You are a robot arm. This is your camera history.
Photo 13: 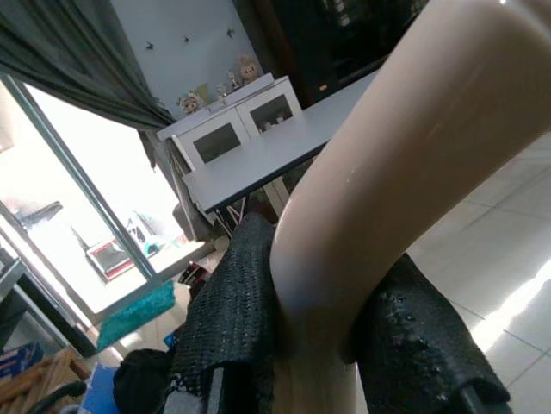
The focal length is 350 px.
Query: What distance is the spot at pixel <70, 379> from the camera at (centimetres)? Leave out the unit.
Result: 104.8
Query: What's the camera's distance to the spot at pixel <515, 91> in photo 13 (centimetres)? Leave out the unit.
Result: 6.6
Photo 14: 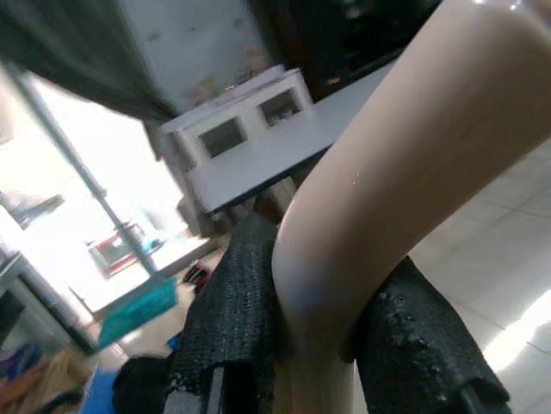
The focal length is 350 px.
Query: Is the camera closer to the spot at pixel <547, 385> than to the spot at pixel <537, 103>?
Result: No
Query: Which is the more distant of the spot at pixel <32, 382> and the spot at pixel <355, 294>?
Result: spot at pixel <32, 382>
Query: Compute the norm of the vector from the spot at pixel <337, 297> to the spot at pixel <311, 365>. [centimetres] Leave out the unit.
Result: 1.8
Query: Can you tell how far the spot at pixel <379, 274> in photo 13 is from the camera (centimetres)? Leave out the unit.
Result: 6.2
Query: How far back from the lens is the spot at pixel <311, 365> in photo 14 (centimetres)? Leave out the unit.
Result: 7.2
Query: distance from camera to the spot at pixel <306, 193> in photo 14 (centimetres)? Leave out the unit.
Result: 6.6
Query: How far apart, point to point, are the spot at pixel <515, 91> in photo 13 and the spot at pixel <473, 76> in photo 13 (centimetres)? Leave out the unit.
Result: 0.8
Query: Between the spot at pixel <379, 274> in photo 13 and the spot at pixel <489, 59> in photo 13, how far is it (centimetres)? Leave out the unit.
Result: 4.5
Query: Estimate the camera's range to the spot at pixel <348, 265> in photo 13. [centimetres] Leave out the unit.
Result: 6.1
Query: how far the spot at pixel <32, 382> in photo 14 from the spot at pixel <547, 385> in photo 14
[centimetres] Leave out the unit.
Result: 134.1
